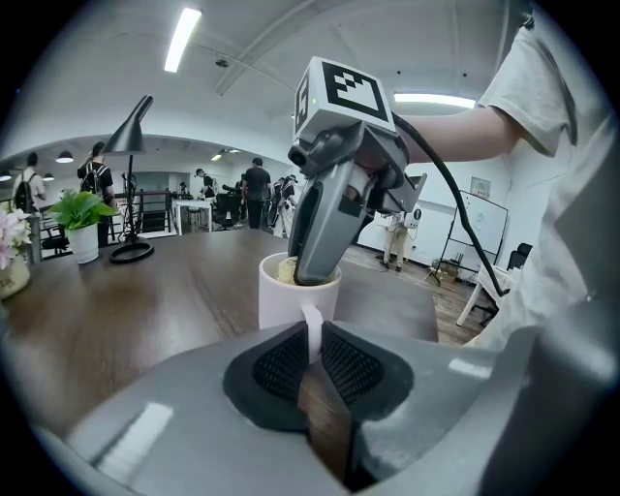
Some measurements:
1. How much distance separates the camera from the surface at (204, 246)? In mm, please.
402 mm
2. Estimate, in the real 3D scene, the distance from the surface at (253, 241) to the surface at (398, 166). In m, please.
0.515 m
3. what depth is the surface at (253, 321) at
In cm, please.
17.8 cm
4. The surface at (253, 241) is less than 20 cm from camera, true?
No
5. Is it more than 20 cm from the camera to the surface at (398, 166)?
No
